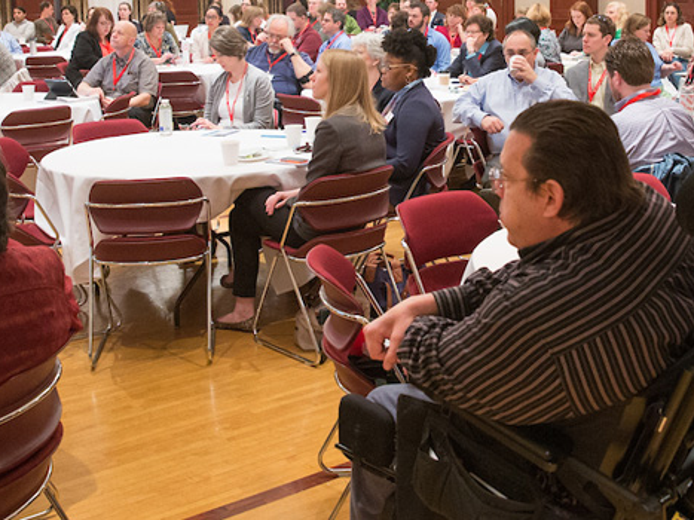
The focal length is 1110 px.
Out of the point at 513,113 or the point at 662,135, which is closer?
the point at 662,135

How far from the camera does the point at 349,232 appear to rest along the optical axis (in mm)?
4967

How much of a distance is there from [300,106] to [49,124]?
5.38 feet

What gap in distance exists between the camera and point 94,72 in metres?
8.98

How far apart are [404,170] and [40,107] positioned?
3.11 metres

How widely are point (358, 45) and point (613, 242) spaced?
17.7 feet

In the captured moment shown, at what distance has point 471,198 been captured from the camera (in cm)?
417

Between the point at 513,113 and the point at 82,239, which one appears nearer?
the point at 82,239

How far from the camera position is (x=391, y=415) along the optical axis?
2.44 meters

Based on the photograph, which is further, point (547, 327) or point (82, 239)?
point (82, 239)

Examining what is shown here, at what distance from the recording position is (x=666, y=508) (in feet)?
6.12

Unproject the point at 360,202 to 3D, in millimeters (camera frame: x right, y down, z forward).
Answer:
(61, -253, 4921)

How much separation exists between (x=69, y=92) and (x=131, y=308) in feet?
12.1

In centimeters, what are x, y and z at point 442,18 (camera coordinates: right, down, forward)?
(144, -366, 1675)

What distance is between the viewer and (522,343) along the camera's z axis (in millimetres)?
1859

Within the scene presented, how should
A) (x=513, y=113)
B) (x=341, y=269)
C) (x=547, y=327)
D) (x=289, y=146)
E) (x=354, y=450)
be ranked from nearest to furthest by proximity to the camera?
1. (x=547, y=327)
2. (x=354, y=450)
3. (x=341, y=269)
4. (x=289, y=146)
5. (x=513, y=113)

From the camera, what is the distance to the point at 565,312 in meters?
1.84

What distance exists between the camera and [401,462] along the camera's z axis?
2177mm

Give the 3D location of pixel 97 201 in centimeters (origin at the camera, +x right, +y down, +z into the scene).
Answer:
(-104, -25, 472)

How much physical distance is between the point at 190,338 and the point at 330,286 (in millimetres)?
2116

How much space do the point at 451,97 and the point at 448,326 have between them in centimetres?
650

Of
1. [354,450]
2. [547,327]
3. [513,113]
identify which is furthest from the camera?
[513,113]

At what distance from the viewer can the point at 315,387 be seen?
461cm
